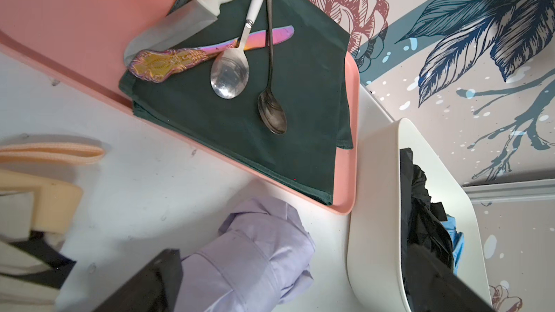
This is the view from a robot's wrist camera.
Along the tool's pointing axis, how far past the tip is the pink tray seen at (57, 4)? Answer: 116 millimetres
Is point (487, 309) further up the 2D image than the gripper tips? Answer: No
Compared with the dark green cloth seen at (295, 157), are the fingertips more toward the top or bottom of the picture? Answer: Bottom
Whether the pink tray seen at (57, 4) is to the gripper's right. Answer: No
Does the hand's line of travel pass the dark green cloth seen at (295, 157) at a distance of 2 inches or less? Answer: No
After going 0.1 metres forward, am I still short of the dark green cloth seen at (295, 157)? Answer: Yes
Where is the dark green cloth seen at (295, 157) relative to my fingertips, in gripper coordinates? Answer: 1 millimetre right; 68 millimetres down; 166 millimetres forward
